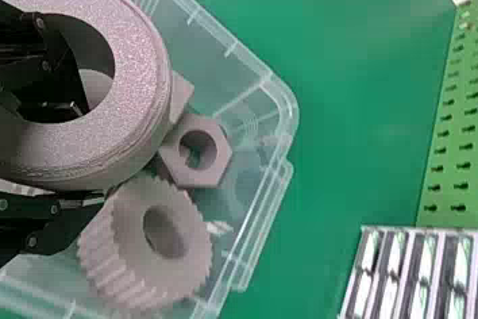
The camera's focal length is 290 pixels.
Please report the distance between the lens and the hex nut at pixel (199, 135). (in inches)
14.5 inches
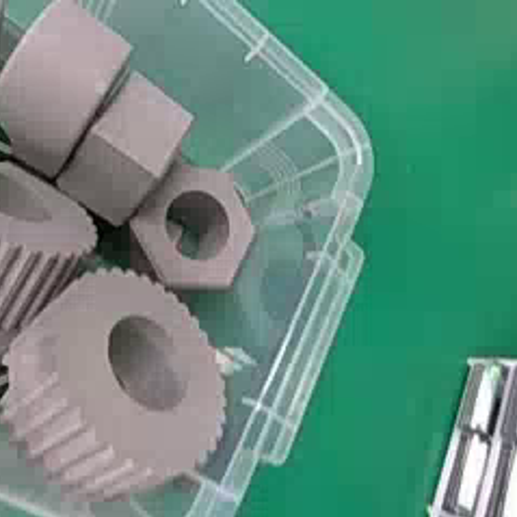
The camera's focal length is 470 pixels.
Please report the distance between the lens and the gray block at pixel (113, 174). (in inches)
10.9 inches
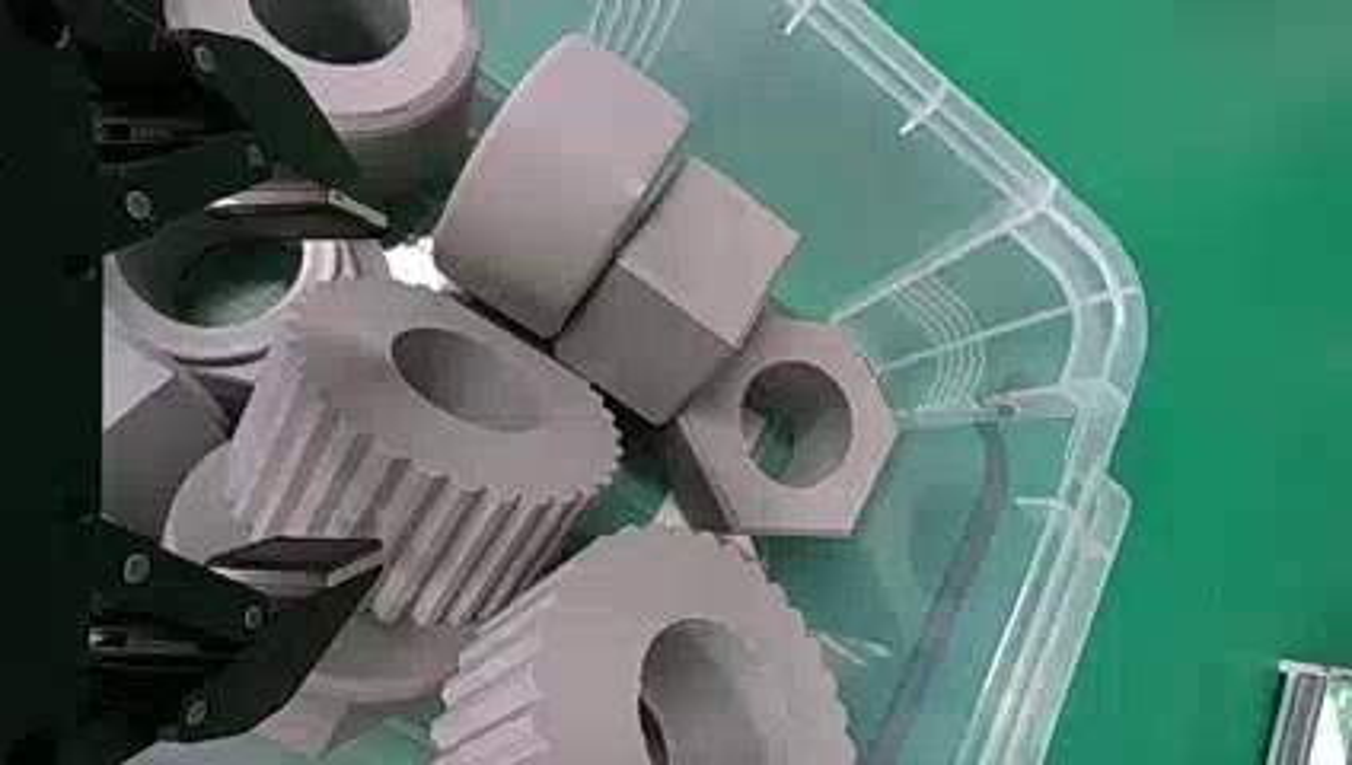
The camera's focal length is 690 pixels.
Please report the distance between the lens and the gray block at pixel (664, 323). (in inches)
8.8 inches
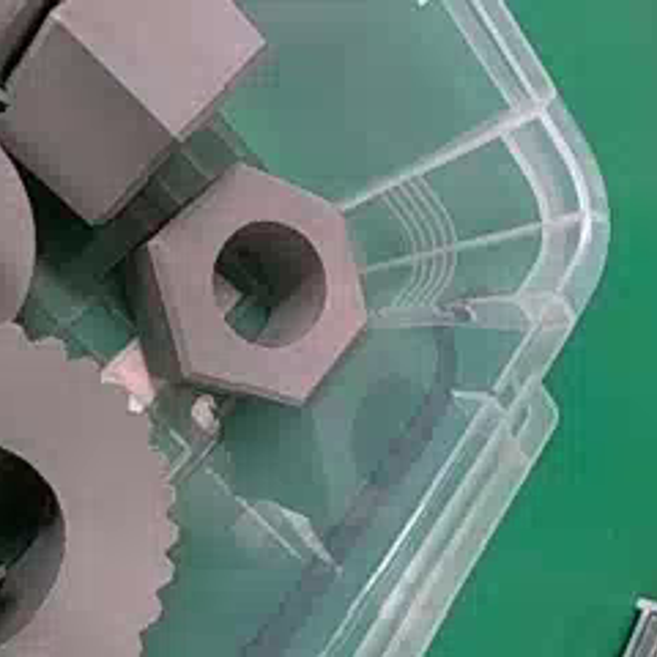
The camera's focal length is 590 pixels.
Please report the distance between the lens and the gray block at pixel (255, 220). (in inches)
9.0 inches
